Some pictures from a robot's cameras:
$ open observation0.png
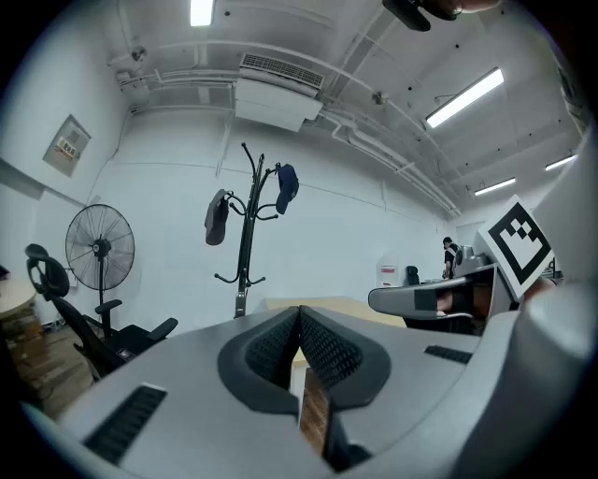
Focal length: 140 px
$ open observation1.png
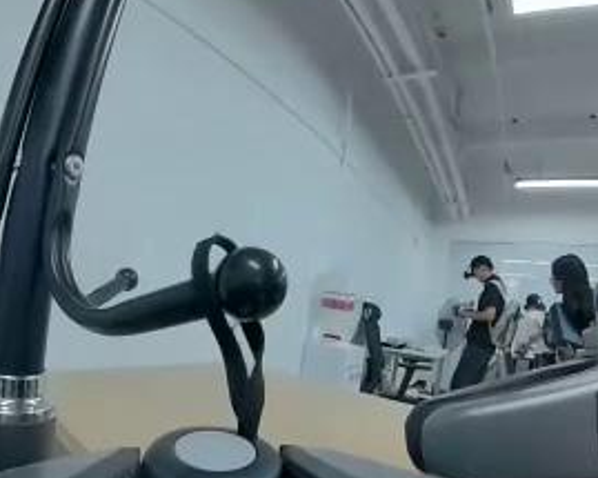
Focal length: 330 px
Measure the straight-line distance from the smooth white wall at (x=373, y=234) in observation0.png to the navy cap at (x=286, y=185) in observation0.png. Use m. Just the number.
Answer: 1.98
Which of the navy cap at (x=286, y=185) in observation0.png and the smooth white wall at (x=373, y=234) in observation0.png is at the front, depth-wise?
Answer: navy cap
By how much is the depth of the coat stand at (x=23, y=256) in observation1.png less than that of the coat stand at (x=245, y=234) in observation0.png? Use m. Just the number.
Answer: 0.56
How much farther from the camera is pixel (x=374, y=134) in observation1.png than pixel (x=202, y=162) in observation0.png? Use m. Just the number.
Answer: 1.86
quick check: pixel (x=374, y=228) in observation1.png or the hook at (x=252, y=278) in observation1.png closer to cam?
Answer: hook at (x=252, y=278) in observation1.png
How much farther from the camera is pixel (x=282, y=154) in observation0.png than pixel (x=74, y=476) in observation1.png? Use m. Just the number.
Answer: 1.79
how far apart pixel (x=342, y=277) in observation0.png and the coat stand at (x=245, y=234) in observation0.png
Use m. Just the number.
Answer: 1.55
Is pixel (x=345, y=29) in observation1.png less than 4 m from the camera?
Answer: yes
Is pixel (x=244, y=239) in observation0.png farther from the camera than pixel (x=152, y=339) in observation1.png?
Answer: no
